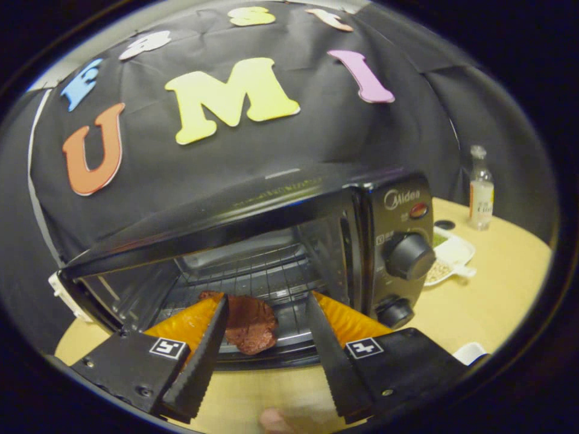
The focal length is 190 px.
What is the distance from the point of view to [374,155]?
53.0cm

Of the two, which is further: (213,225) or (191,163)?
(191,163)

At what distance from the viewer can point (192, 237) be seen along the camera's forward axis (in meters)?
0.089

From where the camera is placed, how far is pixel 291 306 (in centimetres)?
20.2

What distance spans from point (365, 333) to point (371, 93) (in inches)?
28.15

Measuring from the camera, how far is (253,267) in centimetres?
30.3

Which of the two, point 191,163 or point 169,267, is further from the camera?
point 191,163

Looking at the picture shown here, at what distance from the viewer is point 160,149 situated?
40.3 centimetres

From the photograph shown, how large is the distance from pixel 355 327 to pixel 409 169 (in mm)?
109

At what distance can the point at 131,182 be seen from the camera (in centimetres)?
39.8

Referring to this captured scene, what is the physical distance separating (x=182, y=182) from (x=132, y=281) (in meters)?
0.342

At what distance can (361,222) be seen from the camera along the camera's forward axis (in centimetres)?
10.2

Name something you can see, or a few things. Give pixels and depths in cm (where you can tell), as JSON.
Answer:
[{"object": "white dish", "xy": [452, 256]}, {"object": "toaster oven", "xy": [265, 265], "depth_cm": 30.1}, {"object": "clear bottle", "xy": [481, 190]}, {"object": "food", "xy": [251, 324], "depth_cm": 15.4}, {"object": "bench", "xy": [482, 301]}]

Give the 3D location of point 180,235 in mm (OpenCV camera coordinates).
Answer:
(-56, 11, 88)

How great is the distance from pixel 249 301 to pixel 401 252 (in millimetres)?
158

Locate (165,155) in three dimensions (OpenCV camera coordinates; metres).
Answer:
(-0.321, -0.189, 0.411)

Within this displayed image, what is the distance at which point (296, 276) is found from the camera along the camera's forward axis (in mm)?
256

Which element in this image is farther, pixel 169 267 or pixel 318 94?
pixel 318 94
